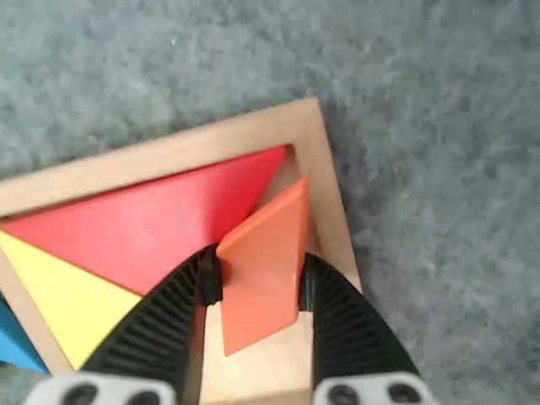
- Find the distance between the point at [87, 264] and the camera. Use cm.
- The camera is separated from the point at [87, 264] by 12.8 centimeters.
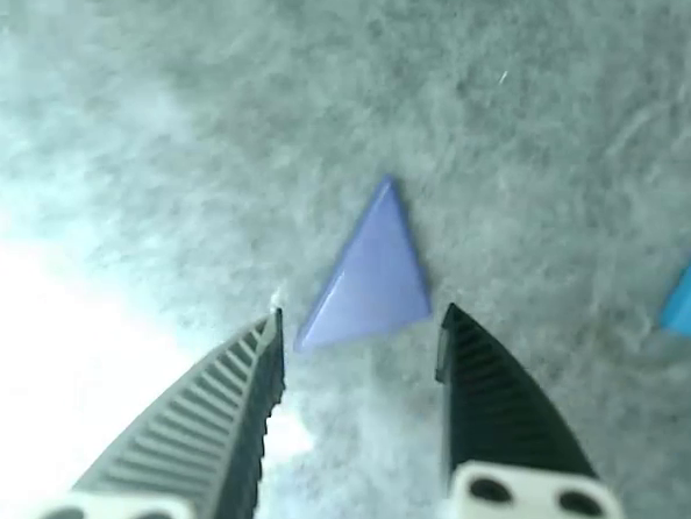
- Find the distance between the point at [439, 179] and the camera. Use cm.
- The camera is separated from the point at [439, 179] by 16.3 centimeters.
